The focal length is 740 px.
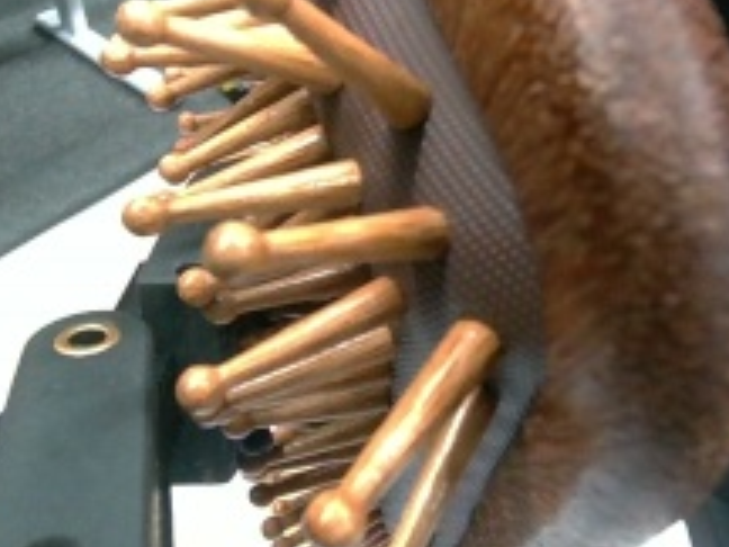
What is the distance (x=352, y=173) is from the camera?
0.256ft

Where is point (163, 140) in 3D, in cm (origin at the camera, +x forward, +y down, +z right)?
(148.5, -27.4, -41.2)

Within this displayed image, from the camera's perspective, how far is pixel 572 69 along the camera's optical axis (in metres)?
0.05

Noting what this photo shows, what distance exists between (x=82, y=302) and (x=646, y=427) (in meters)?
0.41

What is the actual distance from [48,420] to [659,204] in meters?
0.05

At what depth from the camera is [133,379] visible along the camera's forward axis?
70 mm

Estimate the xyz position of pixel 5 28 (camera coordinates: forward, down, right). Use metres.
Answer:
(1.736, -0.596, -0.874)

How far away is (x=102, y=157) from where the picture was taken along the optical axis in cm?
144.3

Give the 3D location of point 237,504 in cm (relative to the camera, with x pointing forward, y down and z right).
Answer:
(32.7, 10.2, -5.6)

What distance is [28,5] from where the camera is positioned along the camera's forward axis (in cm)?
182.1

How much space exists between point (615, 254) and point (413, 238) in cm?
2.3

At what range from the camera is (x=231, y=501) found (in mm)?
328

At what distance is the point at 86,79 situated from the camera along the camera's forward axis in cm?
161.3

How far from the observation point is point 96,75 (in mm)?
1628

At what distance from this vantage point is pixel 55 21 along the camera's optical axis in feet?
5.54

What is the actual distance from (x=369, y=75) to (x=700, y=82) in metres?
0.03
